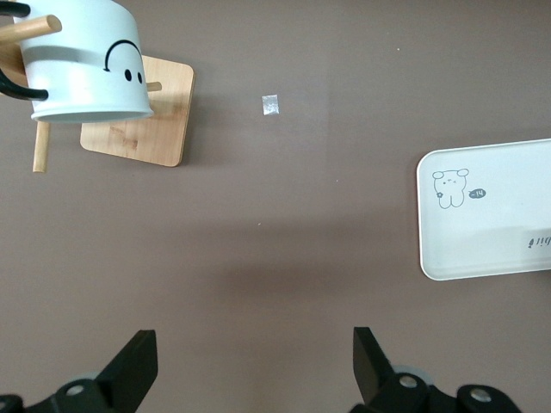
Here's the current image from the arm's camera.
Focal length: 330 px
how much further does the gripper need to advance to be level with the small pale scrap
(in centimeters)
About 38.2cm.

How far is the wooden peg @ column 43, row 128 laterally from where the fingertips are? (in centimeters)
Left by 20.1cm.

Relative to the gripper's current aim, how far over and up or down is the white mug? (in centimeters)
Left by 13.3cm, up by 16.0cm.

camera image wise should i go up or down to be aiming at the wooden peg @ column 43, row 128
Up.

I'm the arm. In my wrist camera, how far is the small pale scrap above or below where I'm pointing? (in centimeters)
Up by 19.8cm.

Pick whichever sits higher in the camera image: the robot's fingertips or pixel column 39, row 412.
The robot's fingertips.

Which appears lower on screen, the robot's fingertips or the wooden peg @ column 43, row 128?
The robot's fingertips.

